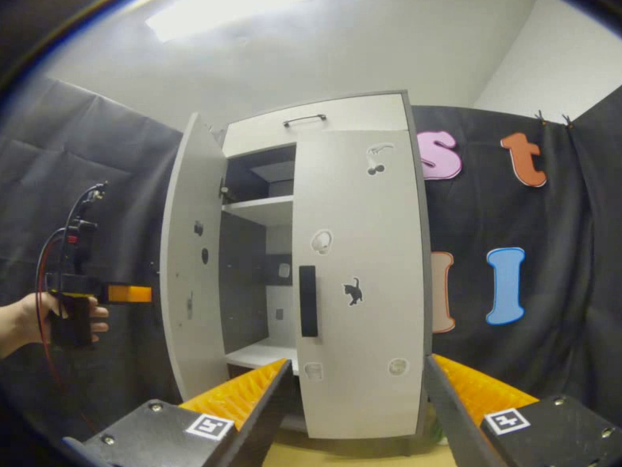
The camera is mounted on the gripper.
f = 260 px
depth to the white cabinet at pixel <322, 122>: 59.9cm
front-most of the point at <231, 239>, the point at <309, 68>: The point at <231, 239>
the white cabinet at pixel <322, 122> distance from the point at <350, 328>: 55.3cm
